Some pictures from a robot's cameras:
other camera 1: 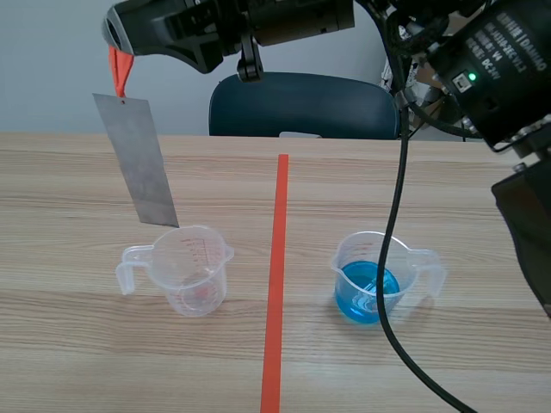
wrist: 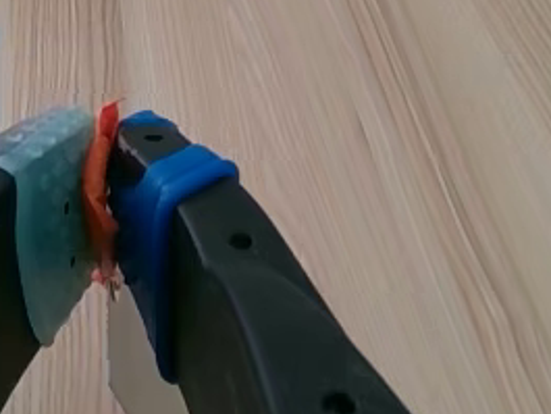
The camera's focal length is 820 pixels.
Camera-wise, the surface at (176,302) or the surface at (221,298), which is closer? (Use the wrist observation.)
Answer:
surface at (221,298)
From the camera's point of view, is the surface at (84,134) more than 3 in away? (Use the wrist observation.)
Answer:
yes
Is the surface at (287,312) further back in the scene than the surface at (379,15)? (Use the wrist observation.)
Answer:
no
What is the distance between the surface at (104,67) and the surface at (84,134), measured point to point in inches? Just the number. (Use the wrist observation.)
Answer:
17.7
